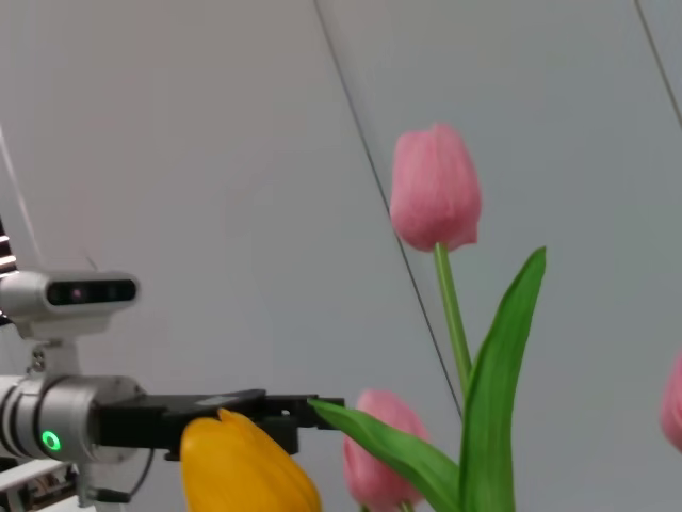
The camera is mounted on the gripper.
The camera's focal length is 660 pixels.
Q1. Depth to pixel (178, 324), please. [centimeters]
A1. 66.7

Q2. Could you estimate how far pixel (302, 152) is from the camera in centimeters?
A2. 73.3

Q3. how far away is pixel (220, 250) from the camera in this shot
[centimeters]
A3. 69.1

Q4. What is the Euclidean distance between pixel (111, 371) and pixel (497, 275) in centimeters?
A4. 38.8

